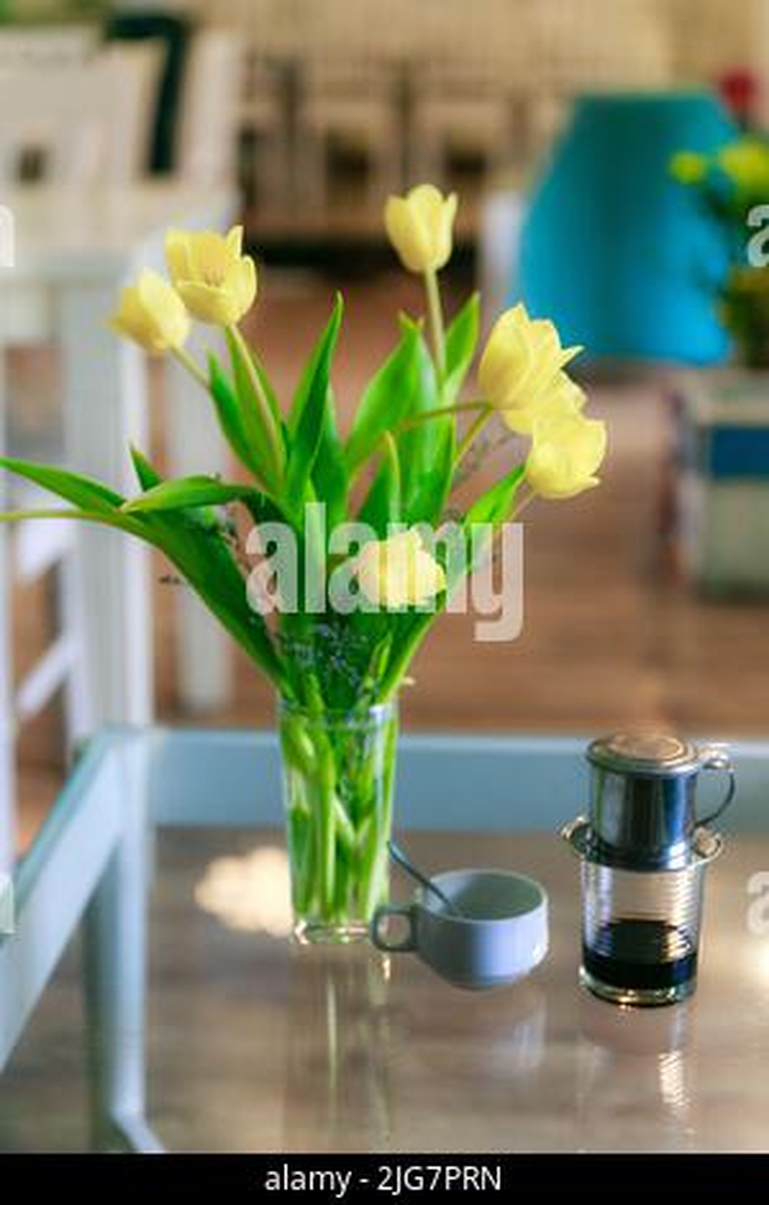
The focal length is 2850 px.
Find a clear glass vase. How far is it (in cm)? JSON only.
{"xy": [337, 816], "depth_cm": 183.6}
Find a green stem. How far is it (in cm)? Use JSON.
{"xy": [262, 406], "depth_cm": 179.2}
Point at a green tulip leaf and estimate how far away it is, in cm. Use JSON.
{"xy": [311, 411], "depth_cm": 176.8}
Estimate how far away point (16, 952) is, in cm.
180.4
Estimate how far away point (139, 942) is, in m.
1.907
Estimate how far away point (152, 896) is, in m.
1.980
